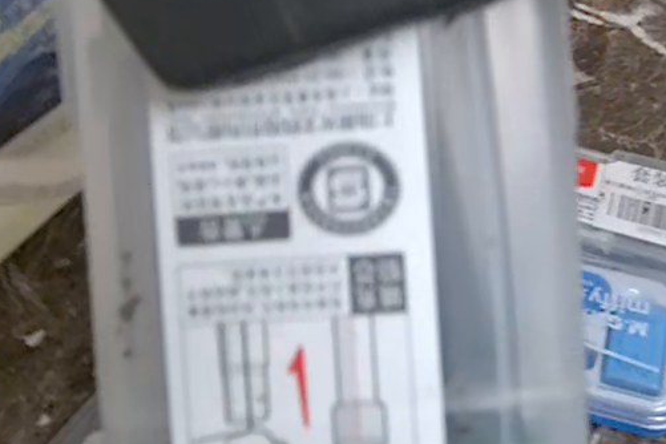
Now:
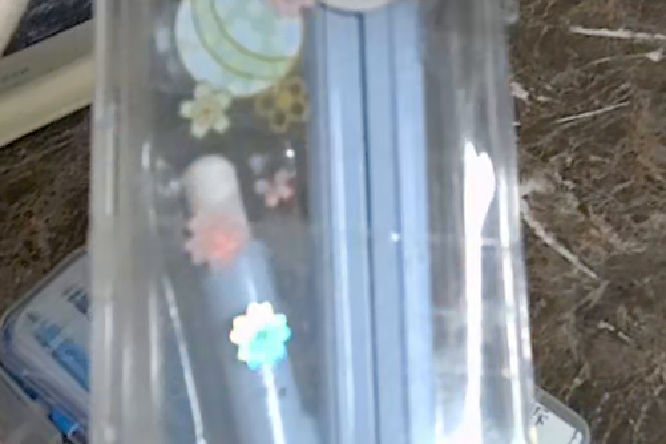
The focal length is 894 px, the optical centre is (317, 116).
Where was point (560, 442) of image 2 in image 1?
out of view
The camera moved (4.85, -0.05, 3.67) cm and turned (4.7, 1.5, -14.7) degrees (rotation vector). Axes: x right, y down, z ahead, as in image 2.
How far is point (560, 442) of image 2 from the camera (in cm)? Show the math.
Same point in image 1: out of view, so can't triangulate
Estimated depth ≈ 26.7 cm
